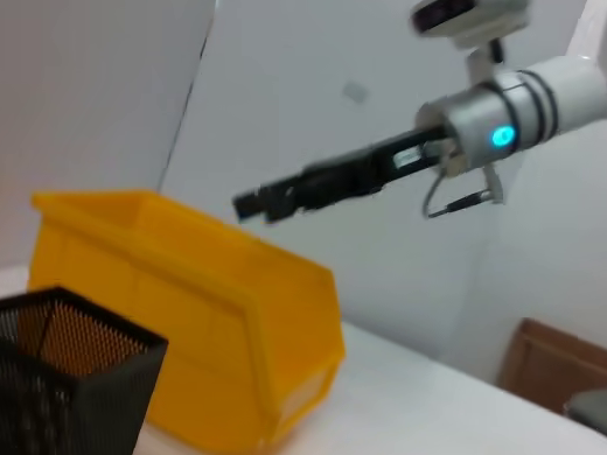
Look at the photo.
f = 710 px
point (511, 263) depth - 2.81 m
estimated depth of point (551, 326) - 2.78 m
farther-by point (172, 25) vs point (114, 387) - 0.46 m
